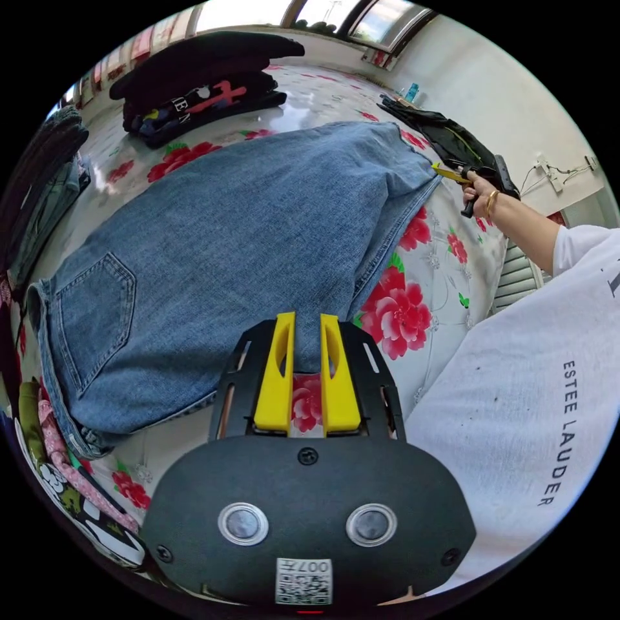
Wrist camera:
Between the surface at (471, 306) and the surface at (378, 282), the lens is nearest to the surface at (378, 282).
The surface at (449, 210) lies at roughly 0.287 meters from the camera.
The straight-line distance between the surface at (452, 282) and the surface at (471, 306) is 0.064 meters.
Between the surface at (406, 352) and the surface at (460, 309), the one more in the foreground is the surface at (406, 352).
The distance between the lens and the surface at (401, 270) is 0.206 meters.
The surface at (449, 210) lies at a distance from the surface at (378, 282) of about 0.310 meters.
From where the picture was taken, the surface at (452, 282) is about 0.234 meters away.
